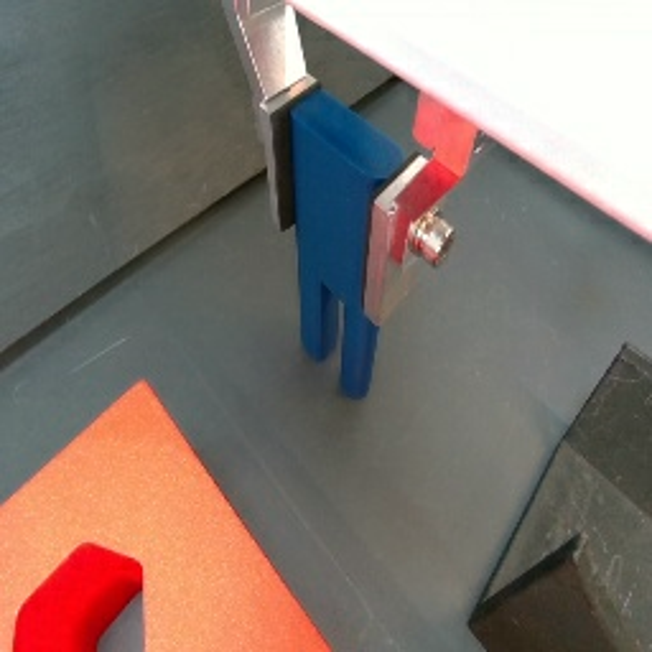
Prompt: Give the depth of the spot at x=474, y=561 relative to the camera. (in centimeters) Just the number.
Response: 15.9

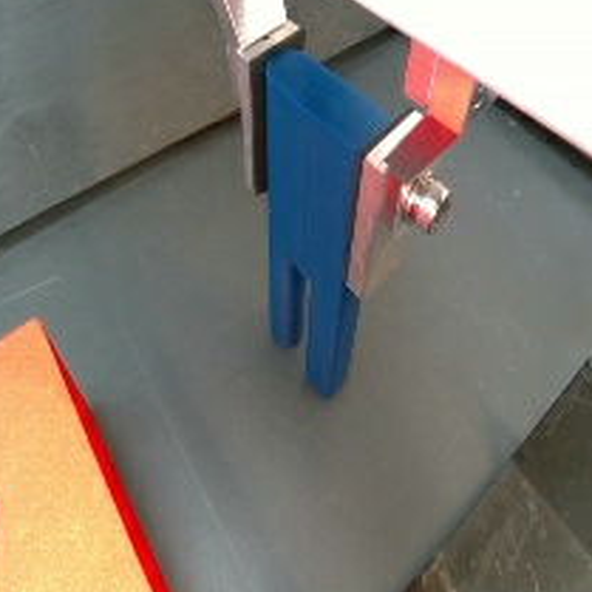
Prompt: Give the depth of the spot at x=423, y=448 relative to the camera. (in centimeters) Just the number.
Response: 18.0

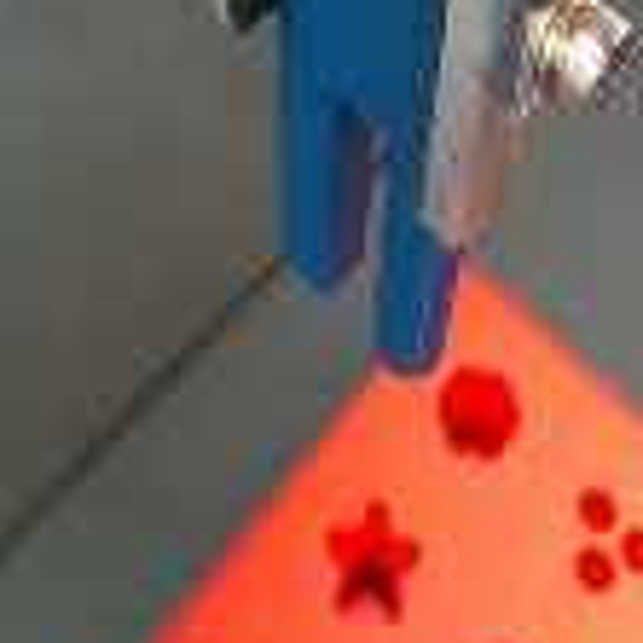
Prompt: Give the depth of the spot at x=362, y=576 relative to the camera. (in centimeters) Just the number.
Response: 39.7

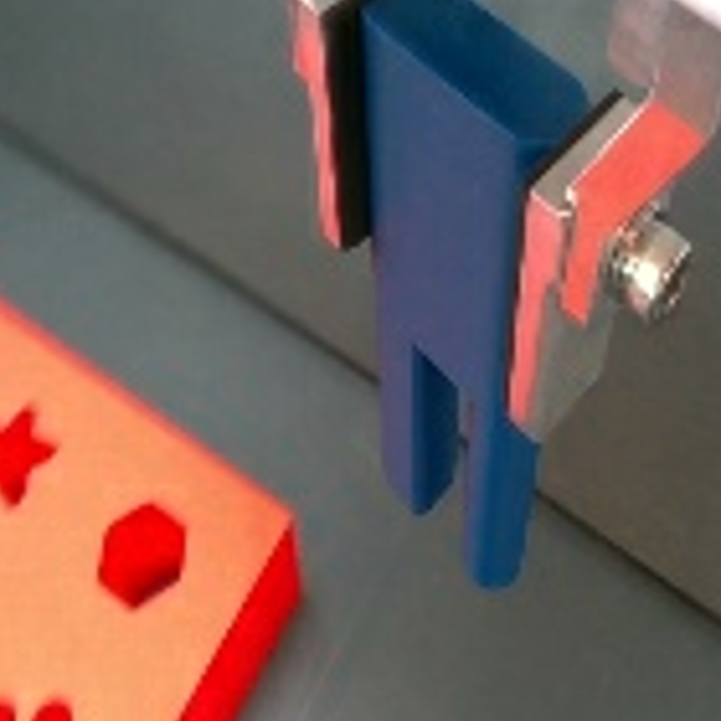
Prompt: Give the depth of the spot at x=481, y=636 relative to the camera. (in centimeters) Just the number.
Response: 34.8

